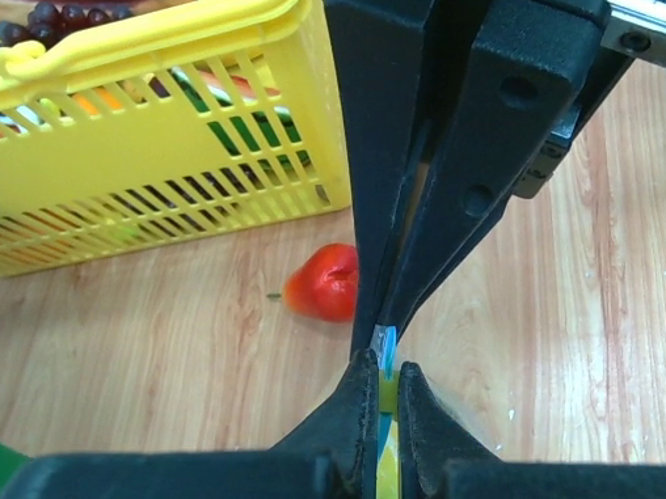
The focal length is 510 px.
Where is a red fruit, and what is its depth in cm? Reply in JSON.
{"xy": [321, 290], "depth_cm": 38.6}
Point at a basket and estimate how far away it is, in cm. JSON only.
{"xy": [184, 122], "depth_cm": 31.9}
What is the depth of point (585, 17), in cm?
9.1
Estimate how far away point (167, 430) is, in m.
0.428
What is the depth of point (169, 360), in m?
0.451
